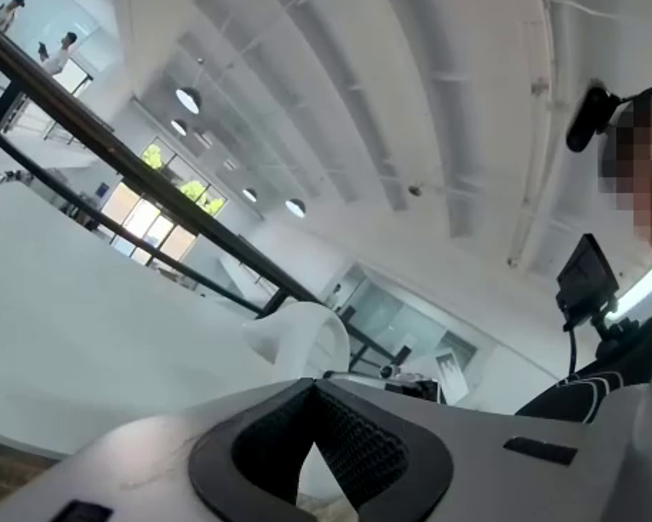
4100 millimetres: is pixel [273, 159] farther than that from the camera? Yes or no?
Yes.

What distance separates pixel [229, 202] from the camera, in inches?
269.0 inches or so.

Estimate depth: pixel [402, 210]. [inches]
It's 202.2 inches away.

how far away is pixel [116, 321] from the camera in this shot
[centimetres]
It's roughly 30.7 centimetres from the lens.

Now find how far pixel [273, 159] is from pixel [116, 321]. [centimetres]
Just about 653.6 centimetres.

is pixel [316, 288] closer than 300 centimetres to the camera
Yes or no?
No.

